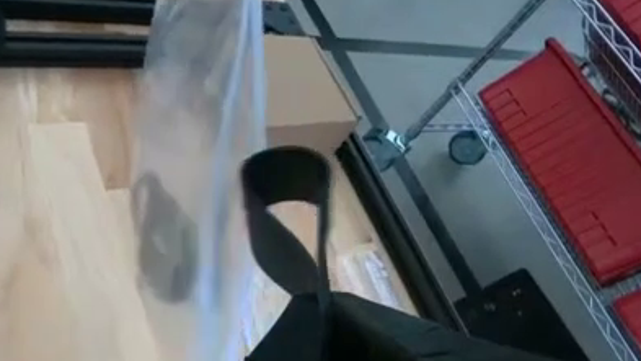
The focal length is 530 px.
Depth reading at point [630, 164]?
120.3 centimetres
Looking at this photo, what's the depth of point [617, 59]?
115.5 centimetres
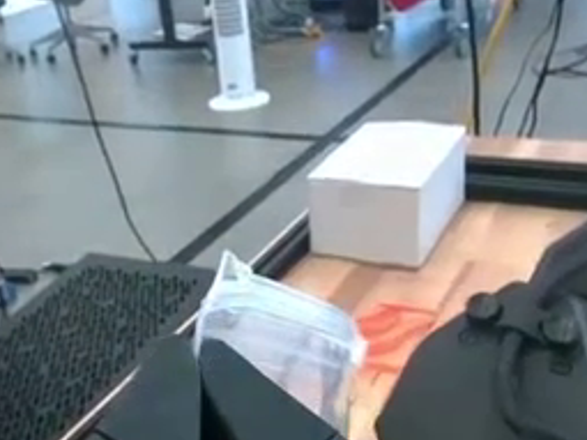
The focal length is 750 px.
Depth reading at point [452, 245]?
72.7 centimetres
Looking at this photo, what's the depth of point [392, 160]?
71.4 centimetres
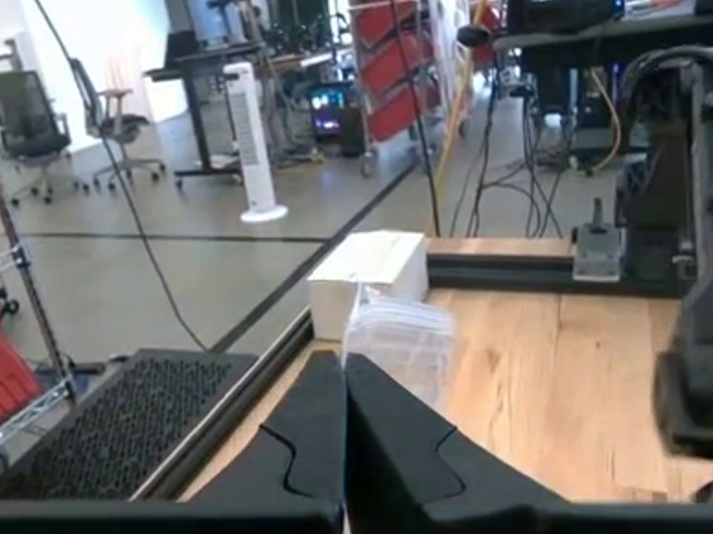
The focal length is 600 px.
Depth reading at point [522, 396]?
57.3 centimetres
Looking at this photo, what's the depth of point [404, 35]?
365.9 centimetres
